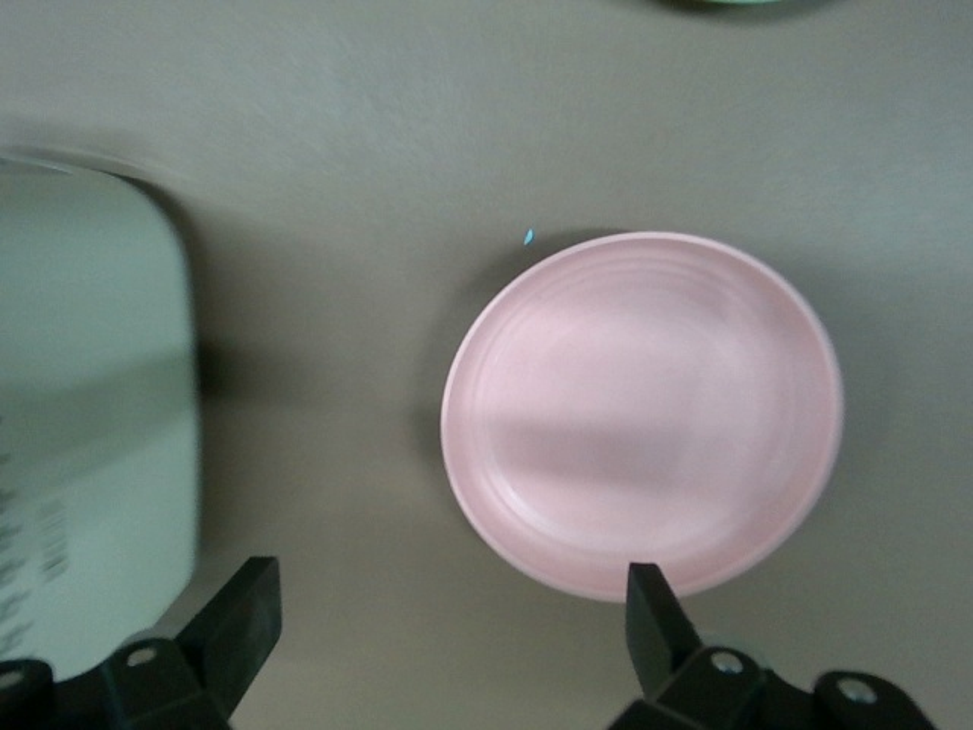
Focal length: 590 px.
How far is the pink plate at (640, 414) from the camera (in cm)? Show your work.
Real size ~ 20.4 cm
Edge pixels: (441, 417), (843, 417)
Size in pixels = 843 - 441 = 402 px
Distance from the camera = focal length * real size / size in pixels = 590 * 20.4 / 402 = 29.9 cm
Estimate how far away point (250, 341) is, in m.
0.314
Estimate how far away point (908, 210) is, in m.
0.285
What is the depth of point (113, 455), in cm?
24.2
